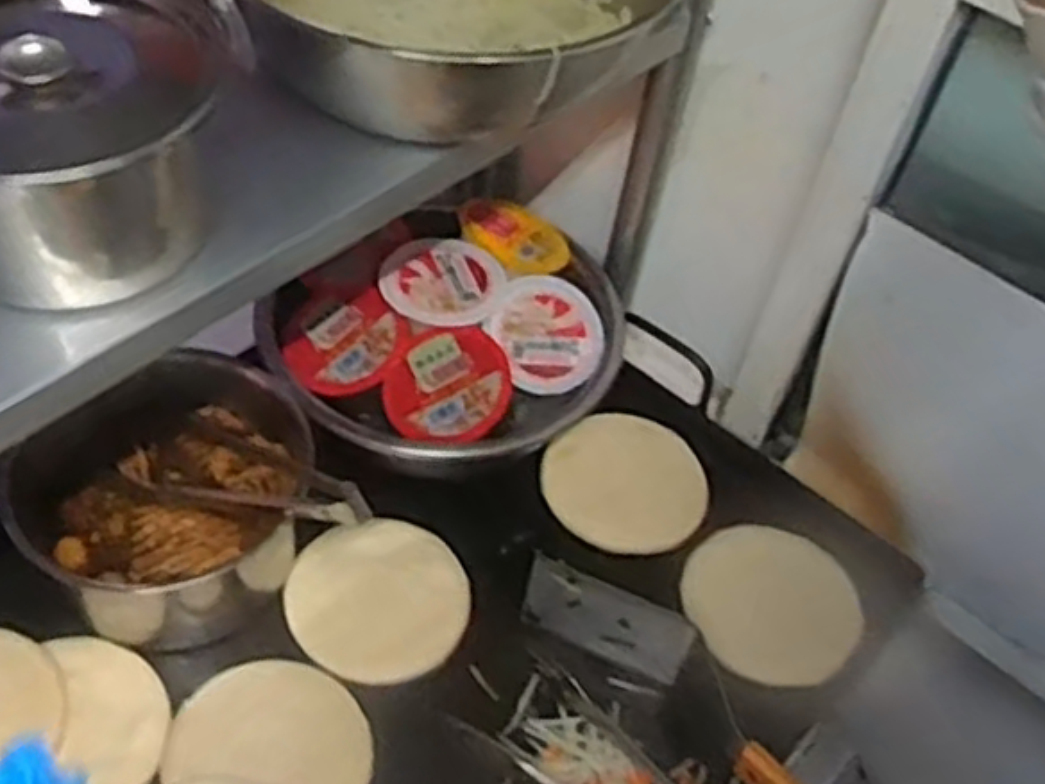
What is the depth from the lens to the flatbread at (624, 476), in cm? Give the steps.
Edges: (540, 486), (709, 486)
True span across the view ≈ 13.1 cm
Span in pixels = 709 − 540 = 169 px
Focal length ≈ 1100 px
Depth = focal length × true span ÷ span in pixels = 1100 × 13.1 ÷ 169 = 85.3 cm
